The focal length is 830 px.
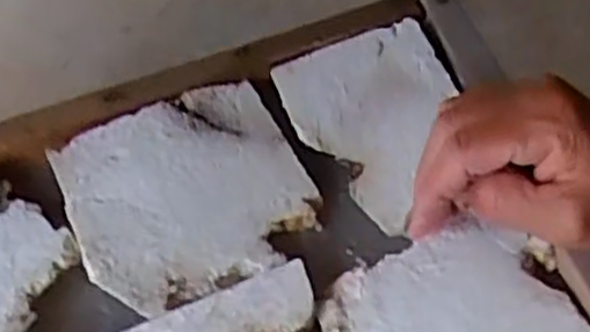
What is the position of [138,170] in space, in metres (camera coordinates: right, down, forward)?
(-0.075, 0.002, 0.410)

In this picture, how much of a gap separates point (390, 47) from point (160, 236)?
152mm

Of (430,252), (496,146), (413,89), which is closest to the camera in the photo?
(496,146)

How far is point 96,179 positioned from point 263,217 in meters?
0.085

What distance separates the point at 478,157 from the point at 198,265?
0.456 ft

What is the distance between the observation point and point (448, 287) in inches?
14.45

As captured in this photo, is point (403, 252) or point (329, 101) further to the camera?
point (329, 101)

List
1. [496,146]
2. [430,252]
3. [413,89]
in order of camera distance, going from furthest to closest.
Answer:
[413,89]
[430,252]
[496,146]

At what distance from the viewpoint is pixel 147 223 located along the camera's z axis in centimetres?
40.1

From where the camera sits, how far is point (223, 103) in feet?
1.405

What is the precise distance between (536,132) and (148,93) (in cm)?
21.1

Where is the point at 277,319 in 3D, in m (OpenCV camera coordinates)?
(-0.008, 0.068, 0.368)

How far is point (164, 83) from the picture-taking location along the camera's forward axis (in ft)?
1.471

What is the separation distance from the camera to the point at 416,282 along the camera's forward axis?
1.213 ft

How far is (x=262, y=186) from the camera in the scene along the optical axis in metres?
0.406

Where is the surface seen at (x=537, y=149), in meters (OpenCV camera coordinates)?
(0.098, -0.007, 0.334)

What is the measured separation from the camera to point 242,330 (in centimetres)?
36.9

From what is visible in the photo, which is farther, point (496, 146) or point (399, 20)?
point (399, 20)

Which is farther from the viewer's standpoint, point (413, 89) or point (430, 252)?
point (413, 89)

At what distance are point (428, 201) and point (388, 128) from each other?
69mm

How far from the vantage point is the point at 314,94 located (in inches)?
16.67

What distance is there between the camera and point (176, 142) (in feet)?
1.373

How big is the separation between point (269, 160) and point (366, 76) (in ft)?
0.220
